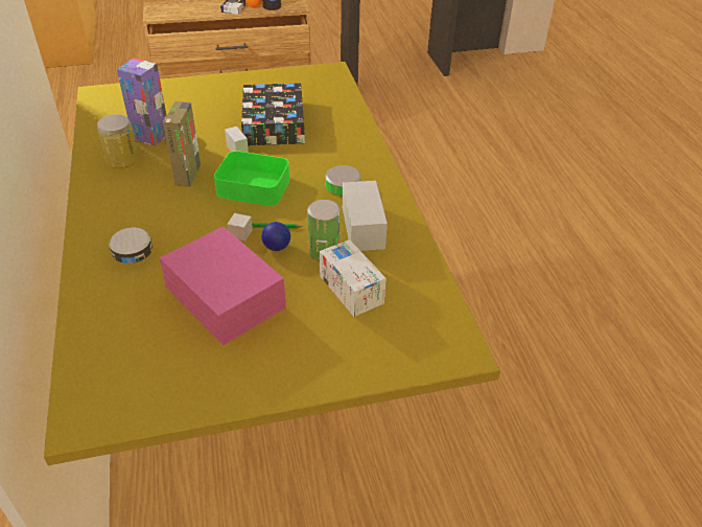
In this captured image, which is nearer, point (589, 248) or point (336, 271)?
point (336, 271)

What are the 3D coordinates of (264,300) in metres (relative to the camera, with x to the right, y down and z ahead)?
(-0.163, 0.070, 1.312)

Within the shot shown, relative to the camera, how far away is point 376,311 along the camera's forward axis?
137.0cm

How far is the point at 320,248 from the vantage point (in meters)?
1.442

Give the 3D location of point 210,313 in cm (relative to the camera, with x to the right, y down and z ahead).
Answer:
(-25.7, 9.1, 126.8)

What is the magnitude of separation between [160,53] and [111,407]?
1.888 metres

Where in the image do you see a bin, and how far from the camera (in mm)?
(252,174), 1697 mm

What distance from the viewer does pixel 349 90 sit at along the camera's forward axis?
2.016 metres

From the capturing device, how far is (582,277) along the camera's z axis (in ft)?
8.698

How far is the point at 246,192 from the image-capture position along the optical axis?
1.601 m

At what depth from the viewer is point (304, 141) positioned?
1.801 m

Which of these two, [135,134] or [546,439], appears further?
[546,439]

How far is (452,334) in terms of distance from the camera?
132.9 centimetres

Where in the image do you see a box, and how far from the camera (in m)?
[224,283], 1.302 m

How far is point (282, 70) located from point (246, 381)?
46.09 inches

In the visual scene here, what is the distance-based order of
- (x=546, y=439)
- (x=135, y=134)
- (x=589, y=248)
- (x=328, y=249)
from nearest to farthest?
(x=328, y=249) → (x=135, y=134) → (x=546, y=439) → (x=589, y=248)

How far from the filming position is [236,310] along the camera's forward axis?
1269 mm

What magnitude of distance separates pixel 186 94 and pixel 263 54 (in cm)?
89.9

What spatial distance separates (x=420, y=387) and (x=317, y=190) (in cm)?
60.9
